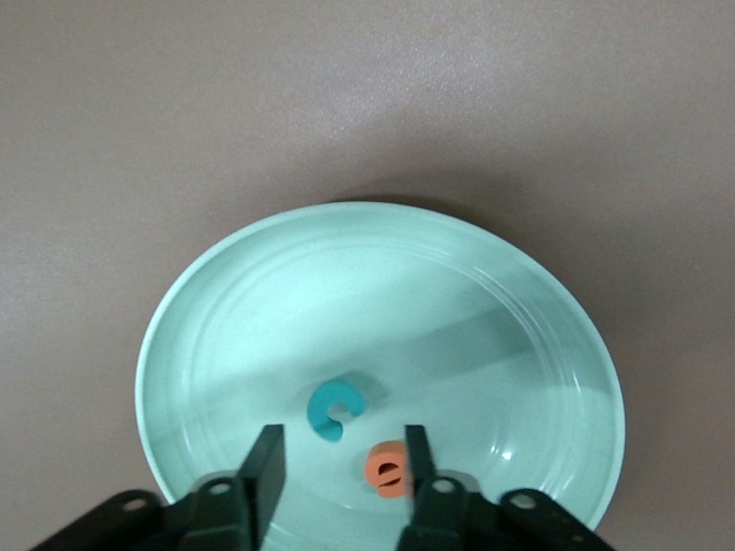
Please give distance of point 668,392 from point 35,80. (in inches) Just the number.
11.2
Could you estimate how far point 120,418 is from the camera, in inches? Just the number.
8.6
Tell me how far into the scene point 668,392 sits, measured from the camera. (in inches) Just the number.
7.2
